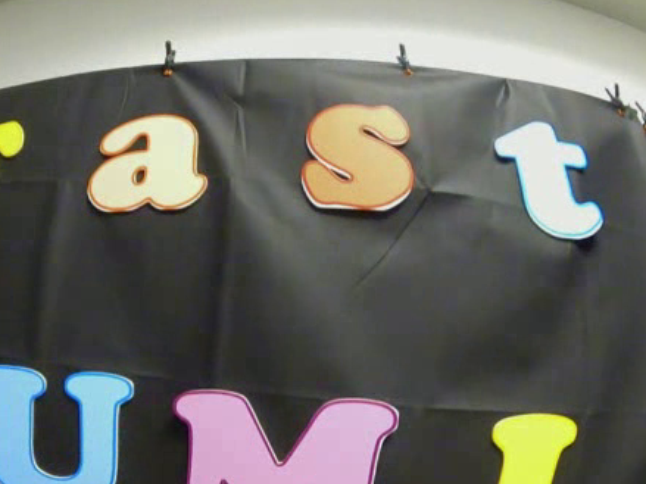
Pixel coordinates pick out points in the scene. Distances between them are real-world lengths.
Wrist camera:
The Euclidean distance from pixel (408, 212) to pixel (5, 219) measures seventy-five centimetres.
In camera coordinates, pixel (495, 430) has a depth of sixty-five centimetres.
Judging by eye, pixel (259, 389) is sixty-seven centimetres from the camera.
